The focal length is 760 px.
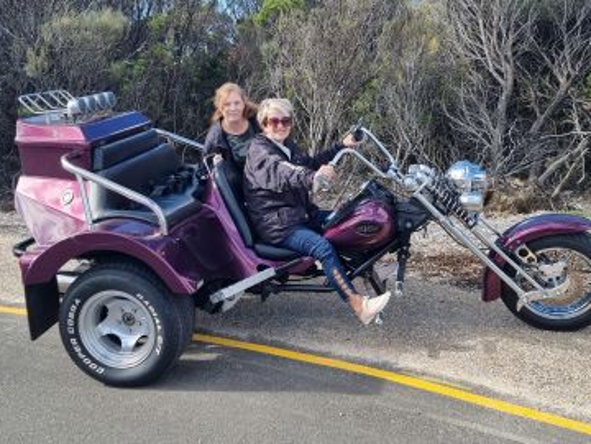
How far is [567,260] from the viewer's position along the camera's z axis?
16.5 feet

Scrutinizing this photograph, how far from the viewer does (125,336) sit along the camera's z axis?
4.76m

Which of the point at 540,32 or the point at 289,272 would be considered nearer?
the point at 289,272

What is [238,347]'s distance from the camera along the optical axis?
5.30 metres

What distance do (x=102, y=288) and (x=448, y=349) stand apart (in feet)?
7.47

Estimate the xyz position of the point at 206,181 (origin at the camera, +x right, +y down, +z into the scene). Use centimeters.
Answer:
(-62, -28, 523)

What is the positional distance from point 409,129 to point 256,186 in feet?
34.7

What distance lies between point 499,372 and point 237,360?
170 cm

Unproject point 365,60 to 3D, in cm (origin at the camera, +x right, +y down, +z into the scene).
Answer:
(133, -308, 1443)

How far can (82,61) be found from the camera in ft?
53.4

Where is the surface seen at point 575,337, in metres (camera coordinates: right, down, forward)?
(1.89, 0.78, 5.12)

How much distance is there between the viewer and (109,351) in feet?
15.6

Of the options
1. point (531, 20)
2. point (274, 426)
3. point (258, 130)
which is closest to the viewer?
point (274, 426)

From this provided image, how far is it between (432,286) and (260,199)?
84.5 inches

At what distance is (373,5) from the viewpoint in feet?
46.0

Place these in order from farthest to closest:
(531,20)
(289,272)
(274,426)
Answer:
(531,20)
(289,272)
(274,426)

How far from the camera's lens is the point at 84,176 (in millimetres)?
4681

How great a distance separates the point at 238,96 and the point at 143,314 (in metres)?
1.88

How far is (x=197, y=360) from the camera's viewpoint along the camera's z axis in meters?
5.07

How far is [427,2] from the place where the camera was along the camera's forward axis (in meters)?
14.7

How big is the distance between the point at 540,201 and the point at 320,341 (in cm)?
799

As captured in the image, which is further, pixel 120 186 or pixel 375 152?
pixel 375 152

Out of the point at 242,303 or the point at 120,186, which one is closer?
the point at 120,186
